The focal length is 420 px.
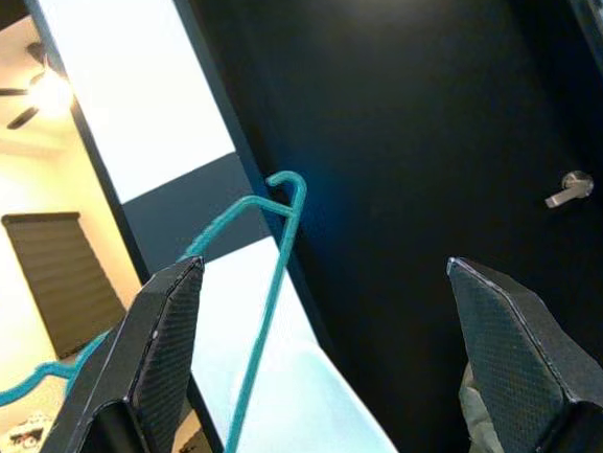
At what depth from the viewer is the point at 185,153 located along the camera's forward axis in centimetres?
103.4

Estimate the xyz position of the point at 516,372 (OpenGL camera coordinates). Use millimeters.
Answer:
(41, -28, -82)

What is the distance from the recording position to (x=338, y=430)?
923mm

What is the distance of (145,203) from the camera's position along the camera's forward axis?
1052 millimetres

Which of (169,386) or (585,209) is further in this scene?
(585,209)

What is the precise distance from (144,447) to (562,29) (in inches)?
45.40

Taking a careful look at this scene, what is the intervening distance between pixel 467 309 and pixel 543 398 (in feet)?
0.108

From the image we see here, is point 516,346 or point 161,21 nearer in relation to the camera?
point 516,346

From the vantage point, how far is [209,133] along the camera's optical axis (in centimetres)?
102.6

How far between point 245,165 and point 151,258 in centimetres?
33.9

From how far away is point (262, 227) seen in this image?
1.016 m

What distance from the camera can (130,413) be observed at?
67 mm

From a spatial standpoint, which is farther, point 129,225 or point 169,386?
point 129,225

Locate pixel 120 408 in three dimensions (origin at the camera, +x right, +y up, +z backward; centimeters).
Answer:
(-2.9, -2.9, -6.6)

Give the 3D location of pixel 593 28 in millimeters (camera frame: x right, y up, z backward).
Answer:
(613, 416, -885)

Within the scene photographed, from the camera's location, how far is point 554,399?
0.071 meters

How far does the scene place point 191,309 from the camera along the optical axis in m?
0.097

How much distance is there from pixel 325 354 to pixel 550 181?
67.2 cm

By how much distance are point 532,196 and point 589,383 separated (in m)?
1.075

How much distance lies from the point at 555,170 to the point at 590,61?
244 mm

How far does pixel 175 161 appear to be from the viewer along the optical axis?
1.037 metres
